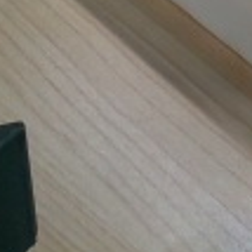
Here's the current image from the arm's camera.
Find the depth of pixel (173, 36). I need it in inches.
approximately 7.3in
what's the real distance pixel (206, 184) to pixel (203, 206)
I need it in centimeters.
approximately 0.7cm
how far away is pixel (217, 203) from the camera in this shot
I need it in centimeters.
approximately 14.9cm
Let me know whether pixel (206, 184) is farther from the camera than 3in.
yes
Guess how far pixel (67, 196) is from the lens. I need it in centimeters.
approximately 15.6cm
